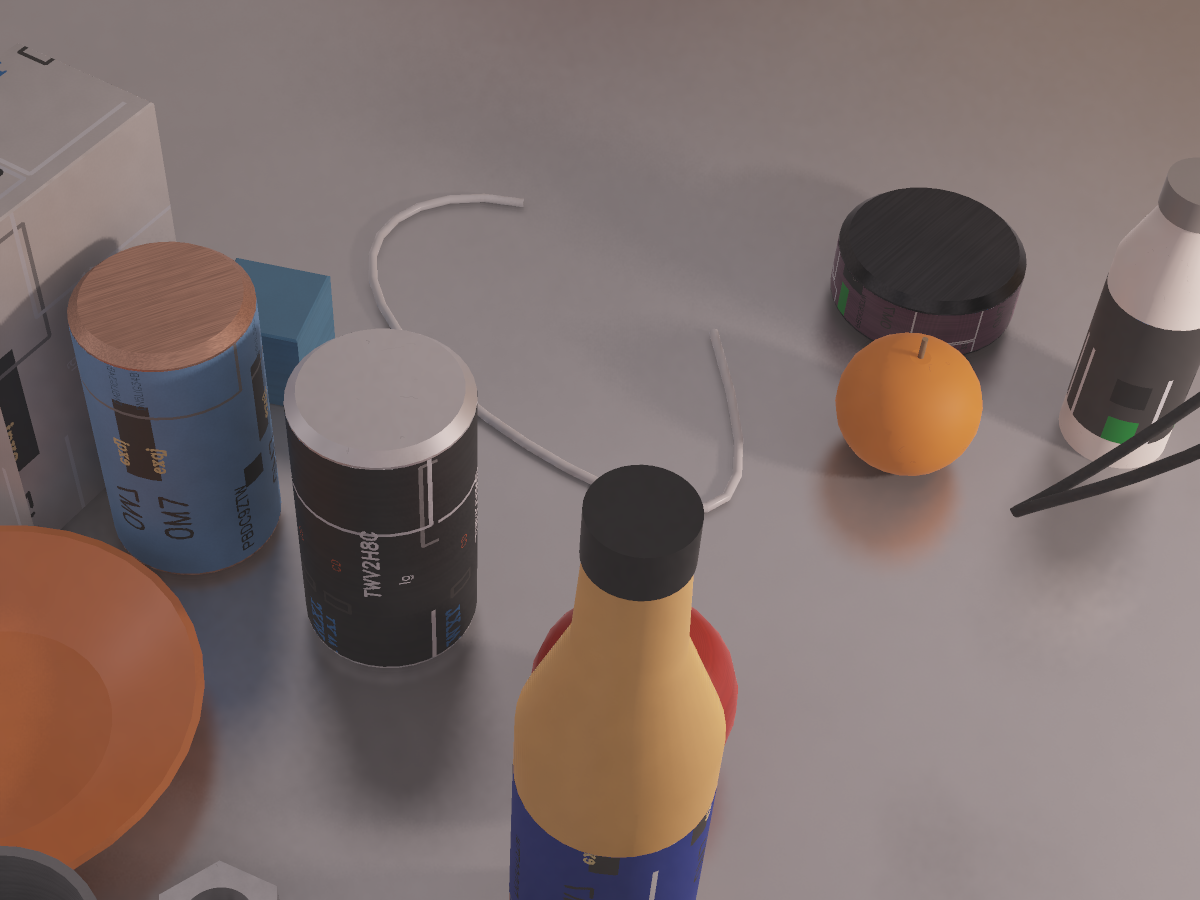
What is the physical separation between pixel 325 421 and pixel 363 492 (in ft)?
0.088

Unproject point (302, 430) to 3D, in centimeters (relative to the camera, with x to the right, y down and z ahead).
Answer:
(-9.9, -0.7, 60.5)

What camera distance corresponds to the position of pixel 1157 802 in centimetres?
66.5

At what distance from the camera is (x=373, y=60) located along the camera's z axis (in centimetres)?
94.3

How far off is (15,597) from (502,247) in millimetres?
284

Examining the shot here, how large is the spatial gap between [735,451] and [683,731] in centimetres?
29.2

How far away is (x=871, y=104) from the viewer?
3.083ft

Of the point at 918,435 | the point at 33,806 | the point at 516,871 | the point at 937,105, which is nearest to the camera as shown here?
the point at 516,871

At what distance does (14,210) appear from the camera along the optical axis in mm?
617

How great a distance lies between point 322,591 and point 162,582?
6.5 centimetres

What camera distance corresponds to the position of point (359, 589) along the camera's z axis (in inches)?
25.50

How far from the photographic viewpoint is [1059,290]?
850 millimetres

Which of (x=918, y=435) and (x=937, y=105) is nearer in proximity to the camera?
(x=918, y=435)

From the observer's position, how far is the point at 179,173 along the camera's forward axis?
0.874m

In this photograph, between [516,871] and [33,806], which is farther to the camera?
[33,806]

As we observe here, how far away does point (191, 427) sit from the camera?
2.122ft

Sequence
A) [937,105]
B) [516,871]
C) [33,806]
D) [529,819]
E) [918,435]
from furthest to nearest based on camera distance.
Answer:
[937,105]
[918,435]
[33,806]
[516,871]
[529,819]

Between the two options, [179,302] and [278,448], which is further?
[278,448]

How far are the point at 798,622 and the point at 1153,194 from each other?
1.105ft

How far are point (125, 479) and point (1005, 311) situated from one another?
38.9 centimetres

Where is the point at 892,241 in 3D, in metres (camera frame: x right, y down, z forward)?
(0.132, -0.094, 0.814)

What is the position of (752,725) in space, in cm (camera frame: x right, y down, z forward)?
(5.7, 10.3, 67.8)

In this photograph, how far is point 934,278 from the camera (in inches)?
31.46
